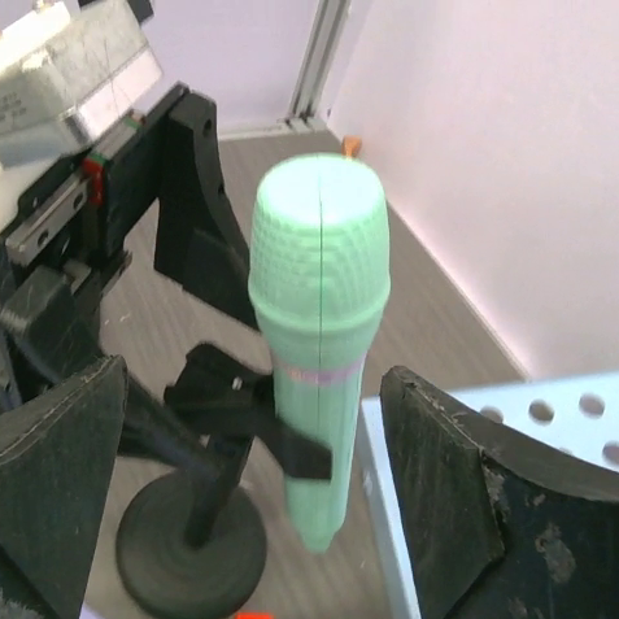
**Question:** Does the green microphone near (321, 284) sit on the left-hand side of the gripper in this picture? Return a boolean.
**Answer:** False

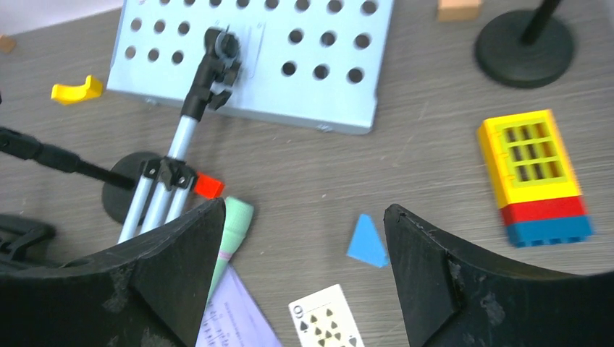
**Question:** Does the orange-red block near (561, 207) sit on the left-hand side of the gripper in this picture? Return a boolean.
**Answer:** False

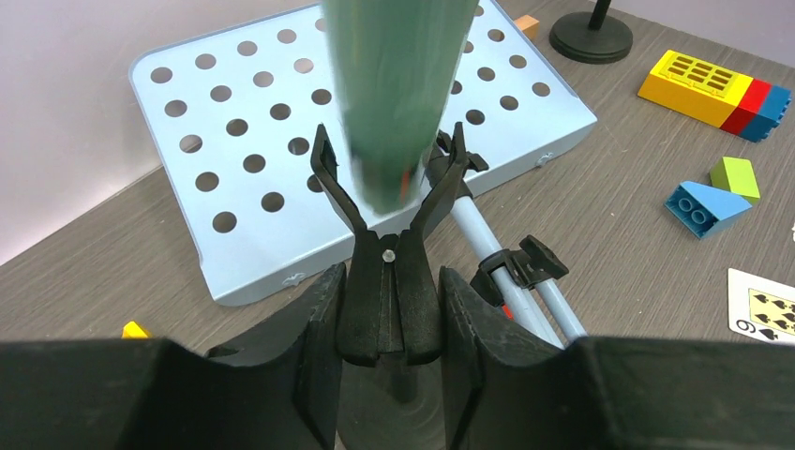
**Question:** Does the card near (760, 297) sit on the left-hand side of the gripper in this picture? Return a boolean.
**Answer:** False

